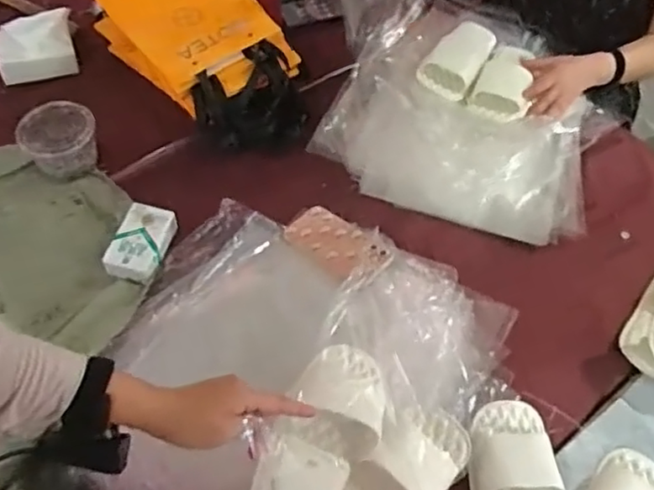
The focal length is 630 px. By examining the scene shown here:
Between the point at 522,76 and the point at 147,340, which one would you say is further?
the point at 522,76

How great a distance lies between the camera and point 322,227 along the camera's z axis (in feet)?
3.015

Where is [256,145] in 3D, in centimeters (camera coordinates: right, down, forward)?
(-11.4, -16.1, 101.9)

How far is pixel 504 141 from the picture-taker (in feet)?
3.215

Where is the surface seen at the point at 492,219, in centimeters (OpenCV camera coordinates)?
(25.2, -3.9, 95.5)

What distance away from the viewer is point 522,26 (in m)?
1.161

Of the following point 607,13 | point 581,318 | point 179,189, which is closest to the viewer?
point 581,318

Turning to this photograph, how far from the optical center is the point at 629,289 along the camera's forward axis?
910mm

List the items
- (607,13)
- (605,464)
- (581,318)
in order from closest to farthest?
(605,464) < (581,318) < (607,13)

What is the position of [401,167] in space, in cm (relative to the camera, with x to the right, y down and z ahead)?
(11.6, -12.1, 97.8)

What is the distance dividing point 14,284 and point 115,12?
0.487 metres

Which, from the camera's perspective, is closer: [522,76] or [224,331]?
[224,331]

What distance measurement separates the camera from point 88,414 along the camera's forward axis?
1.727 ft

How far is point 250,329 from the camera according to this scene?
0.838 metres

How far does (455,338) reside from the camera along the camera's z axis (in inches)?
30.74

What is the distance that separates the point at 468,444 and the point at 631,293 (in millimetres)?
369

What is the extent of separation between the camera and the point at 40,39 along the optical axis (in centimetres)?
104.7

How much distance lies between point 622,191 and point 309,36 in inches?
23.91

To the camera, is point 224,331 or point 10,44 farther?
point 10,44

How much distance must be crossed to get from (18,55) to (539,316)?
3.044 feet

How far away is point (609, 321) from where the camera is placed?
886 mm

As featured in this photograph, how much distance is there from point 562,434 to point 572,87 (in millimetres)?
596

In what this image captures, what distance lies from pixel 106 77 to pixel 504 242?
818mm
